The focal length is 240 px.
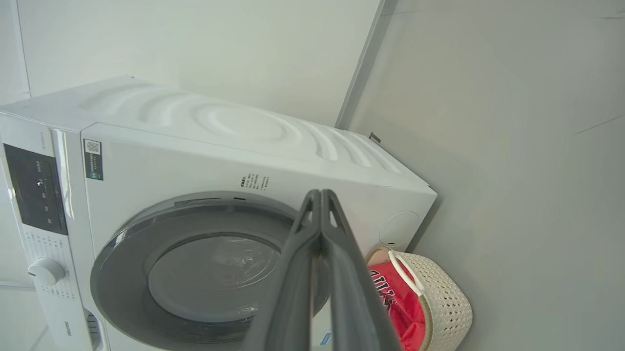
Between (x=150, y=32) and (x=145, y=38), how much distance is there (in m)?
0.02

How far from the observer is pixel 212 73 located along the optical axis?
2.186ft

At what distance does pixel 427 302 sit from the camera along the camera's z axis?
337 millimetres

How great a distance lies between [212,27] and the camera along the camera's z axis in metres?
0.62

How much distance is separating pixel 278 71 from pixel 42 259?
2.117 feet

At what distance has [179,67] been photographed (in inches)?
25.09

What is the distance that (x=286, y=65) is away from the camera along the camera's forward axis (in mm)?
715

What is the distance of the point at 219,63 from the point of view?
26.00 inches

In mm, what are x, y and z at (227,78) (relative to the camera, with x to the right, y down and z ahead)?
(-236, -276, 682)

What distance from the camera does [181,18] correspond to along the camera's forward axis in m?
0.59

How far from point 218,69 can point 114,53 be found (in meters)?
0.26

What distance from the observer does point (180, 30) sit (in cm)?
60.2

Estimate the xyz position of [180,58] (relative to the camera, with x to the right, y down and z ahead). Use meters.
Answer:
(-0.345, -0.310, 0.630)

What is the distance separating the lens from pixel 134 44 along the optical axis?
594 millimetres

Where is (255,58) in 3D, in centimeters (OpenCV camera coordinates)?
(-15.5, -32.7, 67.3)
